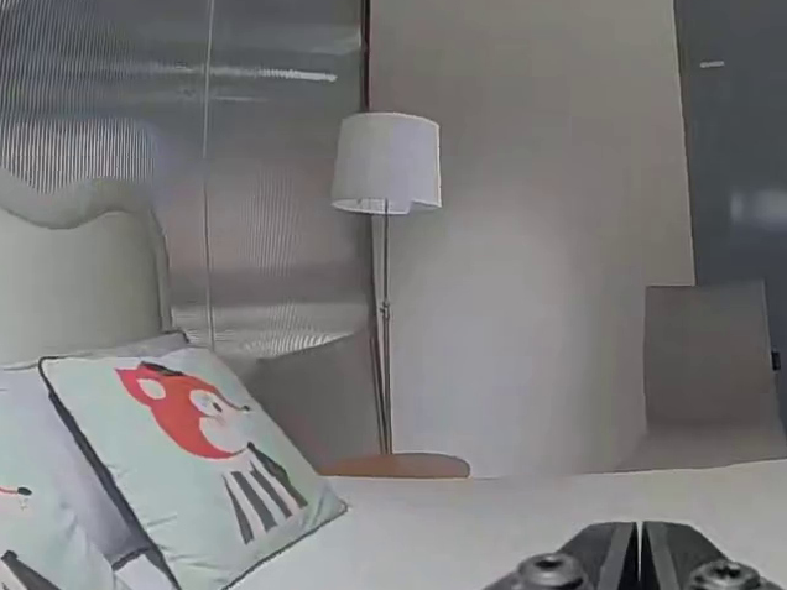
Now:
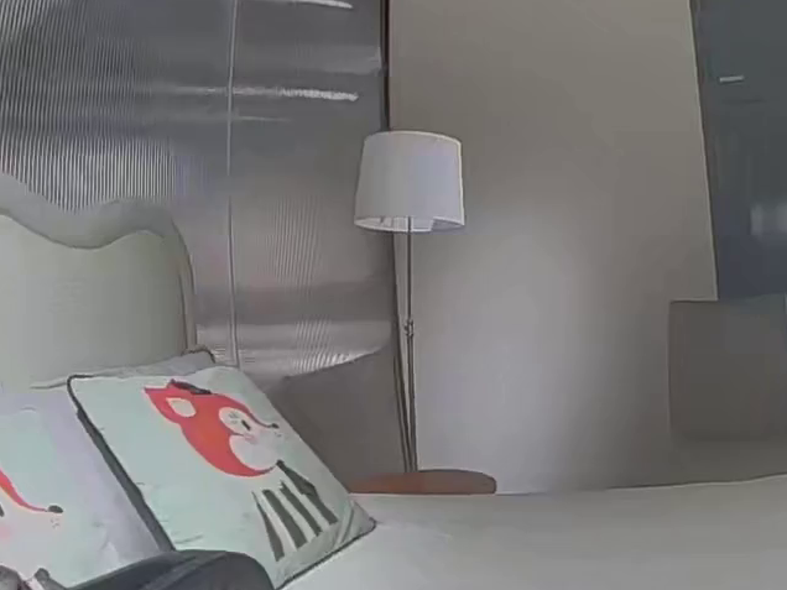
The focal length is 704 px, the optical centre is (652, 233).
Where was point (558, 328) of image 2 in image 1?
[535, 312]
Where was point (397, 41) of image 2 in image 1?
[378, 21]
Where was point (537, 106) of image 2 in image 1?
[517, 89]
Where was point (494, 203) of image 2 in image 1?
[473, 185]
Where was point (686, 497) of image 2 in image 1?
[656, 483]
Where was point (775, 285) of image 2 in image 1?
[752, 272]
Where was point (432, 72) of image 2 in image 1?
[412, 53]
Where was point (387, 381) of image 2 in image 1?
[364, 364]
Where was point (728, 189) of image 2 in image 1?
[707, 175]
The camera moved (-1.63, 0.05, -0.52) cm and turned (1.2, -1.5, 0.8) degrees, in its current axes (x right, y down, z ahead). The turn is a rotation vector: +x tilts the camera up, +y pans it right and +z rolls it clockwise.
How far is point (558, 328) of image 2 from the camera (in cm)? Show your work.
In image 1: (535, 312)
Lens distortion: small
Corrected for the turn = (535, 312) rotated by (-1.2, 1.5, -0.8) degrees = (555, 328)
Disparity in x = 555 - 558 = -3 px, too small to triangulate
Depth by eye ≈ 286.1 cm
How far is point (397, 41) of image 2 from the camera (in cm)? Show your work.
In image 1: (378, 21)
Lens distortion: too large to triangulate
Depth by eye ≈ 299.4 cm
